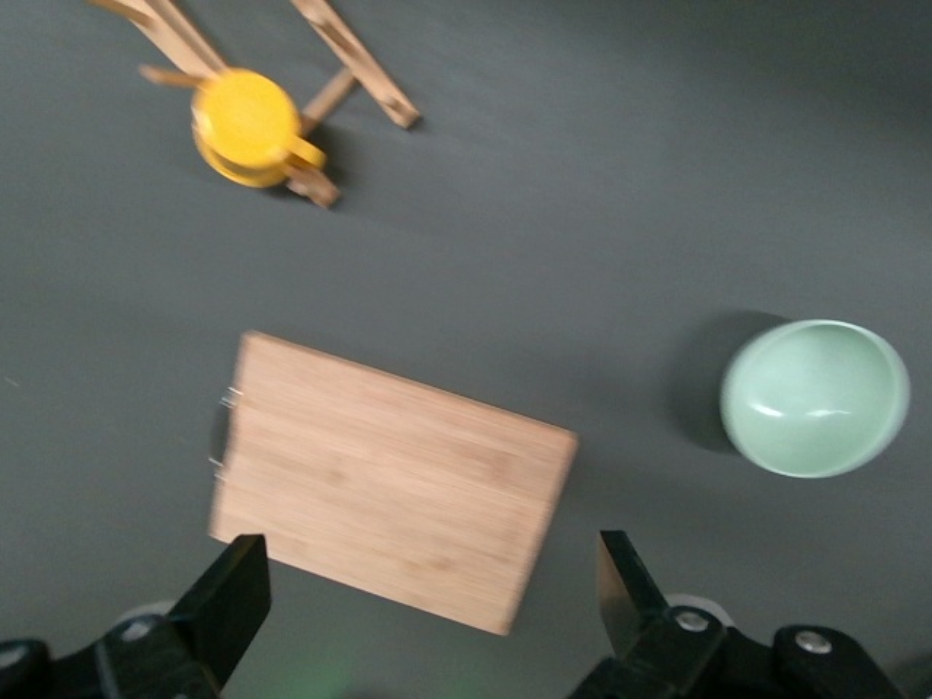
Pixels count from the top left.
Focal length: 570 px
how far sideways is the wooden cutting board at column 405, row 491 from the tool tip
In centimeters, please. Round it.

Left: 6 centimeters.

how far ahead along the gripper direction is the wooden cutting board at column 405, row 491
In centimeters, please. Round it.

39 centimeters.

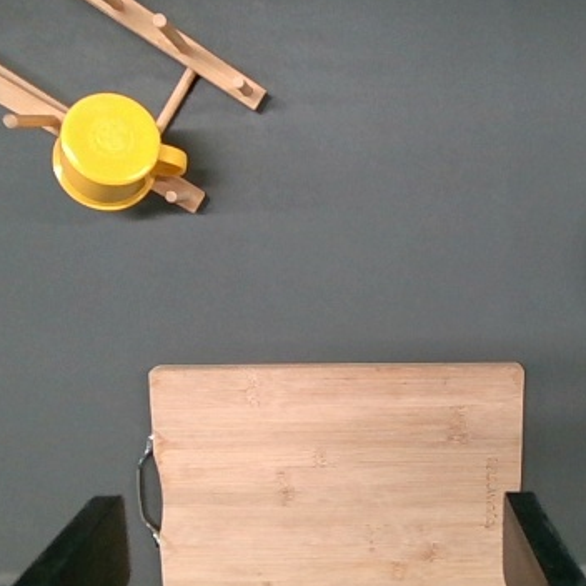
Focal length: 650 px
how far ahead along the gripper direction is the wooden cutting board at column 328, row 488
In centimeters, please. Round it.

41 centimeters.

